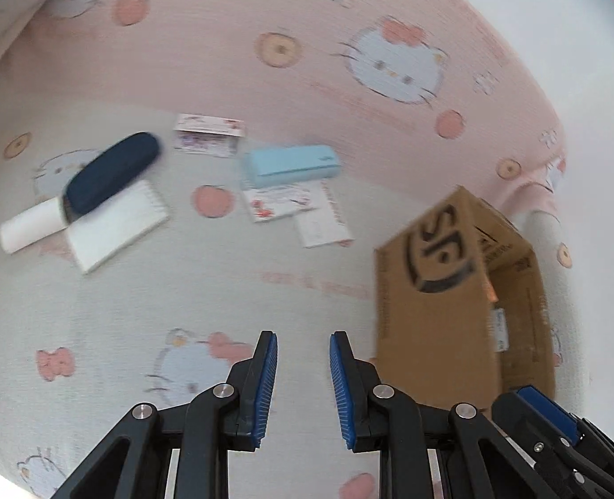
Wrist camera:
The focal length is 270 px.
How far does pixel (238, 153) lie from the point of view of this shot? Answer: Approximately 42.1 cm.
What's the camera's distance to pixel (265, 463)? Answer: Roughly 25.4 cm.
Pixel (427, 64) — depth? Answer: I'd estimate 36.2 cm.
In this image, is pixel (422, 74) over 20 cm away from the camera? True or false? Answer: true
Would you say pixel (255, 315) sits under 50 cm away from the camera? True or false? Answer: true
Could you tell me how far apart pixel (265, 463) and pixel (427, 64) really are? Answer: I'd say 64.6 cm.
